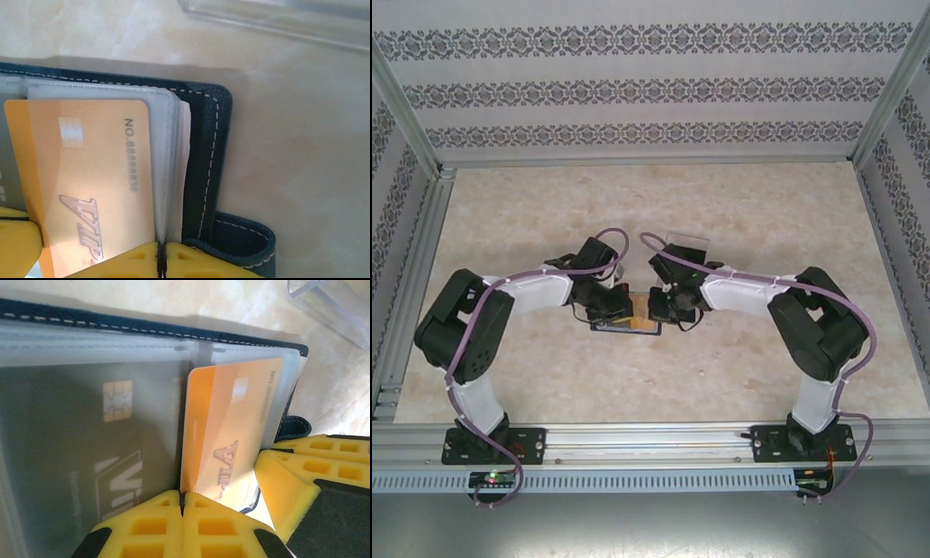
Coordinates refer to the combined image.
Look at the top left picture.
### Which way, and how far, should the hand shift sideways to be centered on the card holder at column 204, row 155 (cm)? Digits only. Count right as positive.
+1.3

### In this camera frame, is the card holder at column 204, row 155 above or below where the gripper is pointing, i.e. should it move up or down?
up

